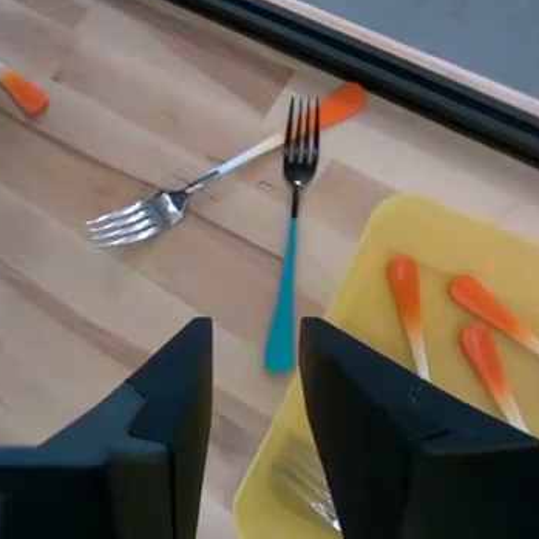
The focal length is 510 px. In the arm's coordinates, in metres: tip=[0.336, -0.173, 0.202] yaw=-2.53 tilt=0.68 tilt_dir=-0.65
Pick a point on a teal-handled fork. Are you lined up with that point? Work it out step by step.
Teal-handled fork: at (303, 111)
Where the gripper would land if lowered vertically: (317, 384)
Offset right in the picture ~ -0.001 m
Offset up in the picture ~ 0.178 m
Picture right, in the arm's axes = (cos(yaw), sin(yaw)) = (cos(-2.53), sin(-2.53)) = (-0.819, -0.574)
Picture up, in the arm's axes = (-sin(yaw), cos(yaw)) = (0.574, -0.819)
Move = offset right * picture right + offset up * picture up = -0.001 * (-0.819, -0.574) + 0.178 * (0.574, -0.819) = (0.103, -0.145) m
Target = tip + move = (0.336, -0.173) + (0.103, -0.145) = (0.439, -0.318) m
Distance to move = sqrt(0.103**2 + (-0.145)**2) = 0.178 m
Lined up (within 0.02 m)? 0.178 >= 0.02, so no
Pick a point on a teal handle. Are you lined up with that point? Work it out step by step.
Teal handle: at (278, 352)
Where the gripper would land if lowered vertically: (317, 384)
Offset right in the picture ~ -0.023 m
Offset up in the picture ~ 0.018 m
Picture right, in the arm's axes = (cos(yaw), sin(yaw)) = (cos(-2.53), sin(-2.53)) = (-0.819, -0.574)
Picture up, in the arm's axes = (-sin(yaw), cos(yaw)) = (0.574, -0.819)
Move = offset right * picture right + offset up * picture up = -0.023 * (-0.819, -0.574) + 0.018 * (0.574, -0.819) = (0.029, -0.002) m
Target = tip + move = (0.336, -0.173) + (0.029, -0.002) = (0.365, -0.175) m
Distance to move = sqrt(0.029**2 + (-0.002)**2) = 0.029 m
Lined up (within 0.02 m)? 0.029 >= 0.02, so no
